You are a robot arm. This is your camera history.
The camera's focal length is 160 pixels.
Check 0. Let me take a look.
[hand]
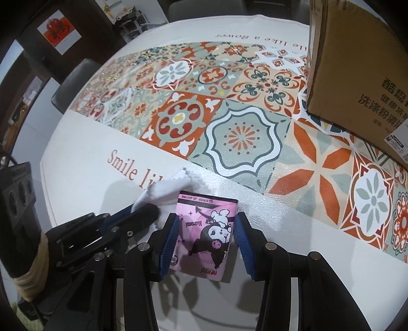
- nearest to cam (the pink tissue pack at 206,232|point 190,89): pink tissue pack at 206,232
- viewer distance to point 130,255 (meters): 0.07
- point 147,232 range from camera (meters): 0.16
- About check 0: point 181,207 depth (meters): 0.13
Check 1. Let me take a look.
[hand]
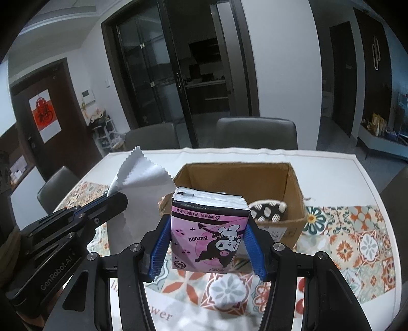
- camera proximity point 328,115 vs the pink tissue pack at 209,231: pink tissue pack at 209,231
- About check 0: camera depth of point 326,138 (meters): 0.14
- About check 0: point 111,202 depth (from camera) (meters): 0.19
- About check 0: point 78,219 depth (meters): 0.13
